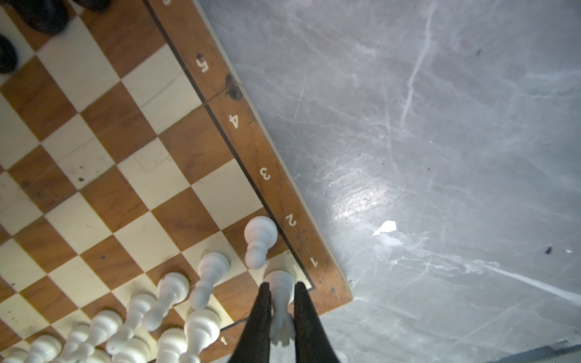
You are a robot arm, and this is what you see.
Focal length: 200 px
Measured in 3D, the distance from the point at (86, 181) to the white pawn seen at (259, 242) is 90 mm.
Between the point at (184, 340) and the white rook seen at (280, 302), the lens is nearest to the white rook seen at (280, 302).
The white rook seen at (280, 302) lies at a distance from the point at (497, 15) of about 149 mm.
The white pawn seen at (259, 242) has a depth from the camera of 89 mm.
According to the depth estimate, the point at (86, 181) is 99 mm from the camera.
